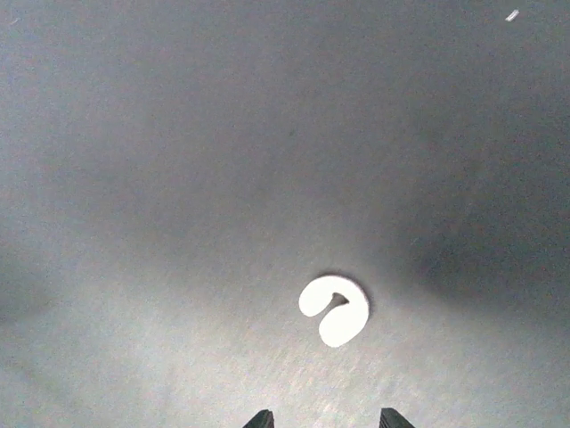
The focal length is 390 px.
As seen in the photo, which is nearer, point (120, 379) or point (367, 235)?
point (367, 235)

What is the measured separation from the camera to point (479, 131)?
14.8 centimetres

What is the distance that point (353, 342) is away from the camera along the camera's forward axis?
0.166 m

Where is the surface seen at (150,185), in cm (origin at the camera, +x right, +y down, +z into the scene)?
(-7.2, -1.6, 21.5)

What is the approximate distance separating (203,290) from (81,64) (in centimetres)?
15.7

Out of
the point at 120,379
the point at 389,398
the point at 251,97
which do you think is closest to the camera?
the point at 389,398

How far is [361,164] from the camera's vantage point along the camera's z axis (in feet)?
0.550

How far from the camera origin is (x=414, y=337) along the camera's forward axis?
0.156 meters

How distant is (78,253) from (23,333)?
0.223 ft

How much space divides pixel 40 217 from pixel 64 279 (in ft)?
0.142

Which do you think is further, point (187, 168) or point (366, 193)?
point (187, 168)

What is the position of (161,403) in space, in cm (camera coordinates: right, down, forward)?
(-6.4, 9.9, 20.6)

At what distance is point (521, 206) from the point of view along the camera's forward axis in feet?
0.463

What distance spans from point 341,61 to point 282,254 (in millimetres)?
92

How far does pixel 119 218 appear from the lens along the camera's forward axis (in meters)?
0.223

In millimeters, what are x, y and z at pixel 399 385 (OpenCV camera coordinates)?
(48, 72, 157)

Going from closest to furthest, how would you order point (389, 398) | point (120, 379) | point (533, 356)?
point (533, 356) → point (389, 398) → point (120, 379)

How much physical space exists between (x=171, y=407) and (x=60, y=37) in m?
0.228

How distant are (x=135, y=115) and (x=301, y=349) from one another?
0.505 ft

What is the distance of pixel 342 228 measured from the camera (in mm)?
170

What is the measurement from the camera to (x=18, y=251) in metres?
0.256

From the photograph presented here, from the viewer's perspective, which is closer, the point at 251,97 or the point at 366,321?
the point at 366,321

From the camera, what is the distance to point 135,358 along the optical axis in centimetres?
21.5
